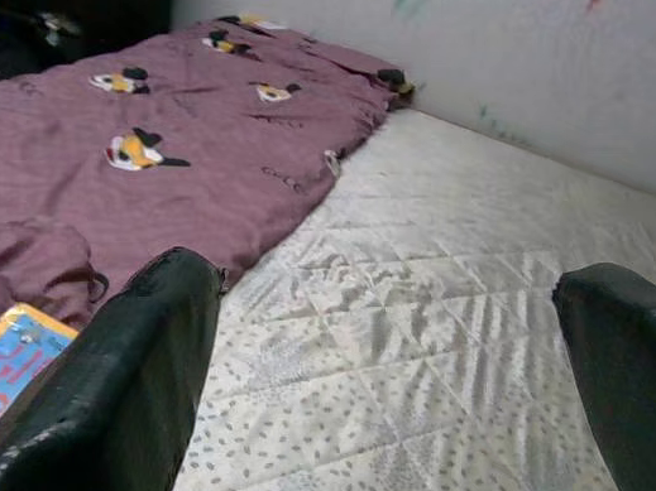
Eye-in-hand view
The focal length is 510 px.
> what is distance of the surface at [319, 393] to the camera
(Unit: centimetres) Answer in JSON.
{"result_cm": 53.5}
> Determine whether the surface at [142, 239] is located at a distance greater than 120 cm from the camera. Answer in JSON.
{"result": false}
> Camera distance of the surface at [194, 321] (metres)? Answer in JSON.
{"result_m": 0.085}
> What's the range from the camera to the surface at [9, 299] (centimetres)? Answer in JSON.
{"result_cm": 49.1}
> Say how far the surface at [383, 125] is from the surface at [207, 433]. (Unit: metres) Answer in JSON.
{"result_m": 0.945}
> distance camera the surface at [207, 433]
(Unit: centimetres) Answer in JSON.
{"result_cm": 46.9}
